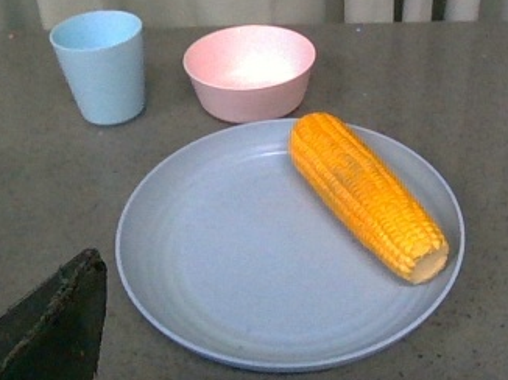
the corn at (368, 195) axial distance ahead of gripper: 10 inches
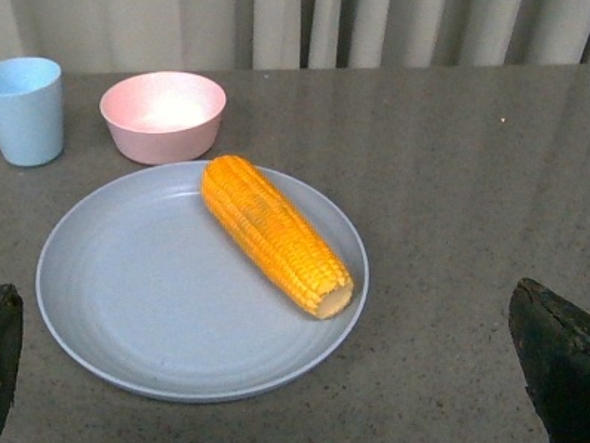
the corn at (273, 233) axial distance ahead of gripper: 10 inches
